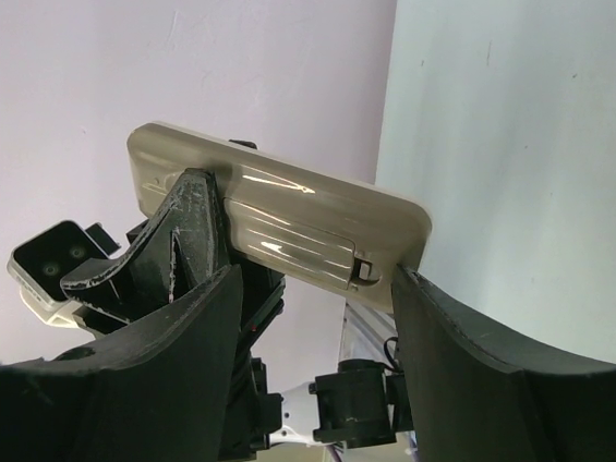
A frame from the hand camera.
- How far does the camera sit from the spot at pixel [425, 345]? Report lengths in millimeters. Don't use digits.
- One hundred three millimetres.
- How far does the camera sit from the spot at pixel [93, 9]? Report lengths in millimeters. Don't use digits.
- Five hundred ninety-two millimetres.
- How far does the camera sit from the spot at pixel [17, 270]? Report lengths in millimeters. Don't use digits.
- Two hundred fifty millimetres.
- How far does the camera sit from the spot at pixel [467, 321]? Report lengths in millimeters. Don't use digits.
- Ninety-three millimetres.
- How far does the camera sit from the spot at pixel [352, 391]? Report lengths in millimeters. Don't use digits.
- Four hundred forty-eight millimetres.
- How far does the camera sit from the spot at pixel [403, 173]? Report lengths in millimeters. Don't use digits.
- Six hundred fourteen millimetres.
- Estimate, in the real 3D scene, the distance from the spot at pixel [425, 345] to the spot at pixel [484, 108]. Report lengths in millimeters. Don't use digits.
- Four hundred twelve millimetres.
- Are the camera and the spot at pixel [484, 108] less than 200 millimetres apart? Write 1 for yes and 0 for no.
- 0
